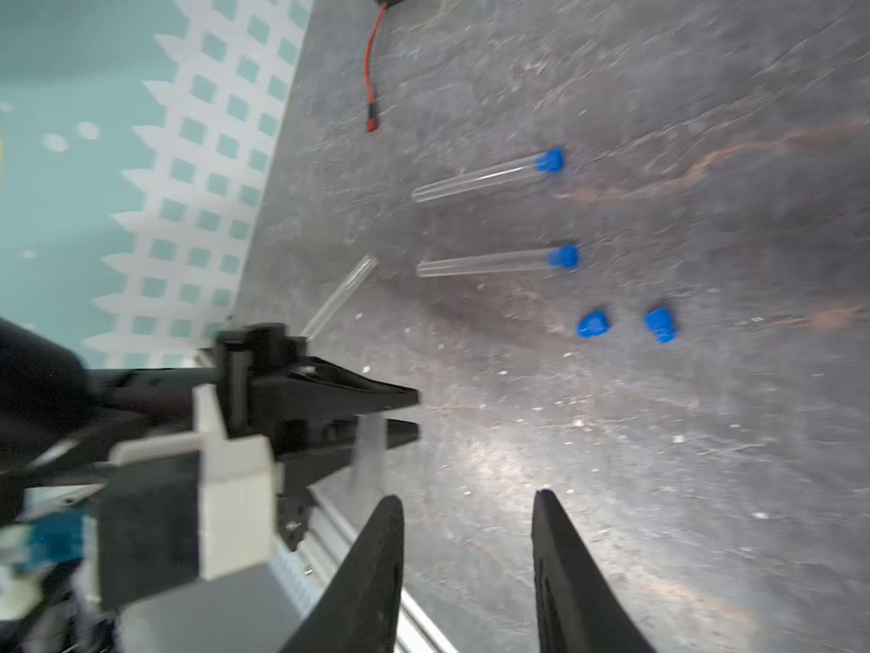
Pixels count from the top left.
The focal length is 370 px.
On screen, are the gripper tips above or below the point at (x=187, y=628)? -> The gripper tips appear above the point at (x=187, y=628) in the image.
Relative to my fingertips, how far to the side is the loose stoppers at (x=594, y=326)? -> The sideways correction needed to align the end effector with the loose stoppers at (x=594, y=326) is 9.3 centimetres right.
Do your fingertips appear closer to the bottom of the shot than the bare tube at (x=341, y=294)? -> Yes.
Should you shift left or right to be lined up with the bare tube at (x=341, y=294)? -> In the photo, the bare tube at (x=341, y=294) is found to the left of the gripper.
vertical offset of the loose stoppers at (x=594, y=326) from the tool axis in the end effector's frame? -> The gripper's vertical error to the loose stoppers at (x=594, y=326), expressed in its own frame, is 3.6 centimetres down.
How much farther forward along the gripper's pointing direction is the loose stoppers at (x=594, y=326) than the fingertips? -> To be level with the loose stoppers at (x=594, y=326), the gripper must still advance 17.2 centimetres.
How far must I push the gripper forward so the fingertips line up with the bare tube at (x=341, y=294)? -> Looking down the gripper's axis, the fingertips are behind the bare tube at (x=341, y=294) by 34.7 centimetres.
